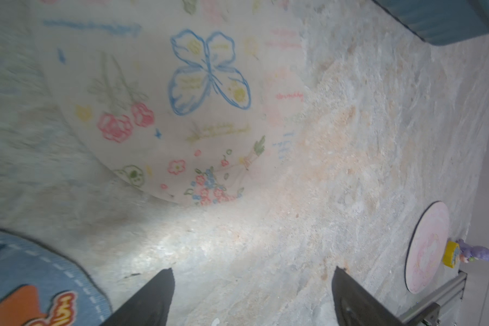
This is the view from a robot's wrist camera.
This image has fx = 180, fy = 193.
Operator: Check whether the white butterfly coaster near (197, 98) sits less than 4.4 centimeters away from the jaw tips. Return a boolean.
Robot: False
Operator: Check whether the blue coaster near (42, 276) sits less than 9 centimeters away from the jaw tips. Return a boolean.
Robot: False
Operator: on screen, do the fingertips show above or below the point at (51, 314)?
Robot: Above
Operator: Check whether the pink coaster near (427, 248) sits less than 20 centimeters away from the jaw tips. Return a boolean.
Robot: False
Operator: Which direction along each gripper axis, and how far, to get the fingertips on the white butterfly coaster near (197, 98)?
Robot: Left by 3.9 centimeters, up by 7.1 centimeters, forward by 6.8 centimeters
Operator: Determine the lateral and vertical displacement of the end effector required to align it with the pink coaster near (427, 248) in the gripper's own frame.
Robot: Right by 33.8 centimeters, down by 20.5 centimeters
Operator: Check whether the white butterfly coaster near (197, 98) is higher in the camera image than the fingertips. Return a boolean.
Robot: True
